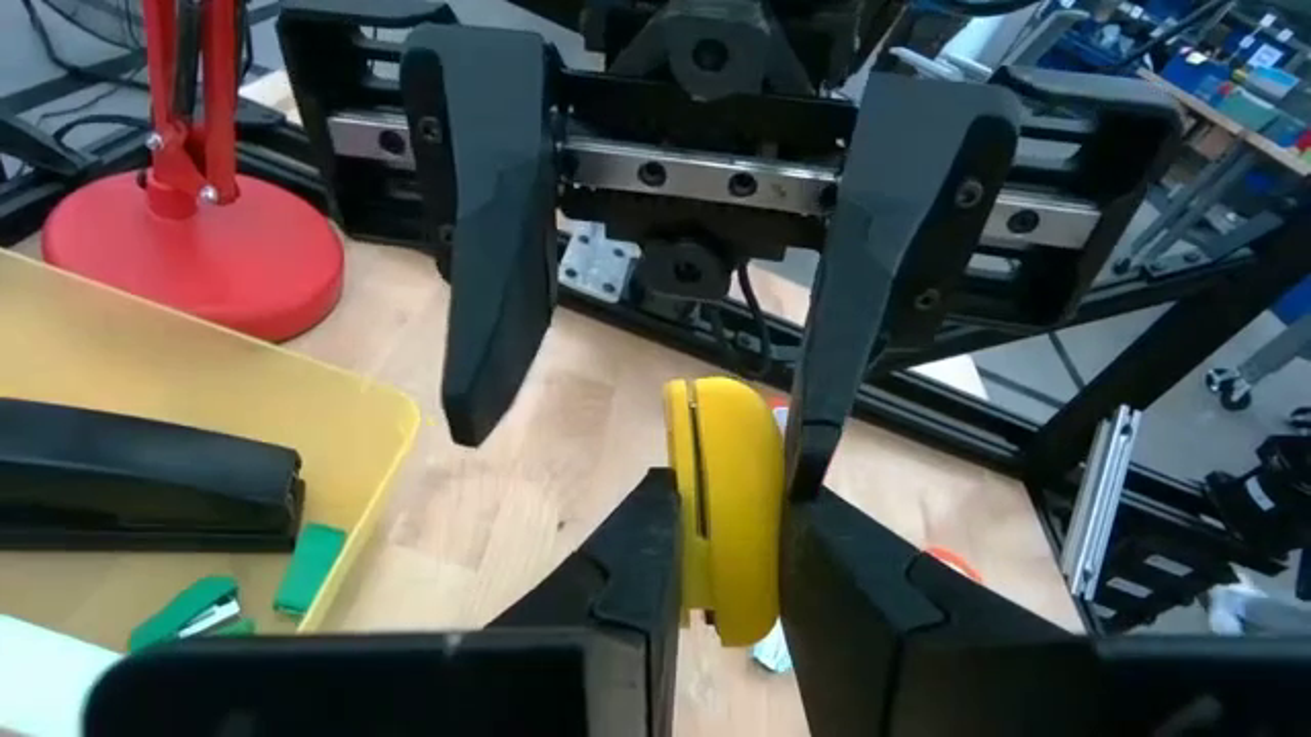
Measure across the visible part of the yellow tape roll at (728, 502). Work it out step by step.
Actual size ≈ 4.1 cm
Edge pixels: (720, 378), (741, 647)
Size in the image = √((741 - 720)² + (647 - 378)²) = 270 px
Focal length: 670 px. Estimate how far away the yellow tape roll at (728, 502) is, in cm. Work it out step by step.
Distance = focal length · actual size / size in the image = 670 · 4.1 / 270 = 10.2 cm
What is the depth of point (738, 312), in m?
0.558
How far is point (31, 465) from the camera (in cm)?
23.8
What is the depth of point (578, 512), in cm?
38.0
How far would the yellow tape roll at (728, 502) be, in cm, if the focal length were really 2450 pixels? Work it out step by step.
Distance = focal length · actual size / size in the image = 2450 · 4.1 / 270 = 37.2 cm
